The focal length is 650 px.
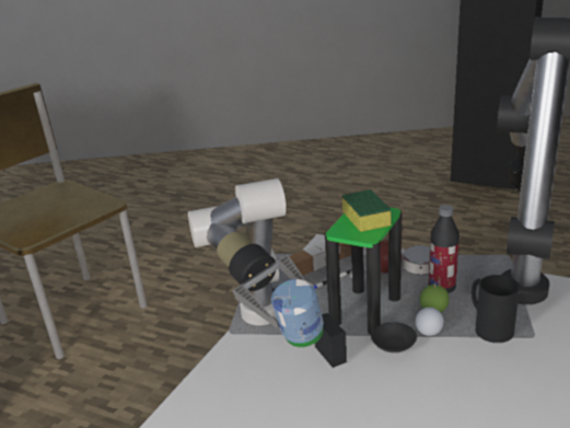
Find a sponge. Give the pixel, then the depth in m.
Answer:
[365, 210], 1.248 m

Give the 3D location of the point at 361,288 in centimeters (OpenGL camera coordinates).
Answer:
(17.2, -16.7, -143.6)

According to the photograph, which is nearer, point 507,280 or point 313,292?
point 313,292

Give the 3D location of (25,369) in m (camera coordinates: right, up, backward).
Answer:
(-0.916, -0.553, -2.340)

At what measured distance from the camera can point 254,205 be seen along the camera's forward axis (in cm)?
112.9

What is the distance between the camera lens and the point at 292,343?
1.046 metres

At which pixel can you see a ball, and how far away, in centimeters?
[429,321], 125.4 centimeters

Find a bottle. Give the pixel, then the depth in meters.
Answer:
(444, 251), 1.365 meters

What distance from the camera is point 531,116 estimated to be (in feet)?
4.191

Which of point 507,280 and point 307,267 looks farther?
point 307,267

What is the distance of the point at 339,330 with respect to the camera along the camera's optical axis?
1.206 meters

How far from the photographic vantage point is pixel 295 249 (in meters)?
2.962

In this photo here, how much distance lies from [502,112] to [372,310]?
1.730ft

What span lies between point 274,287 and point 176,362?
39.63 inches

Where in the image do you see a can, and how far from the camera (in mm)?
(417, 259), 1485 mm

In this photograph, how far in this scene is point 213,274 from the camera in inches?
111.03

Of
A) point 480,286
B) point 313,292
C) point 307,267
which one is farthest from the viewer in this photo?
point 307,267

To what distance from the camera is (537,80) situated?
125.5cm

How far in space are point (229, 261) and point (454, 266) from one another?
53.5 centimetres

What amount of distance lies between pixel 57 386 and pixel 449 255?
4.953 ft

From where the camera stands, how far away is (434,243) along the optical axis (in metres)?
1.370
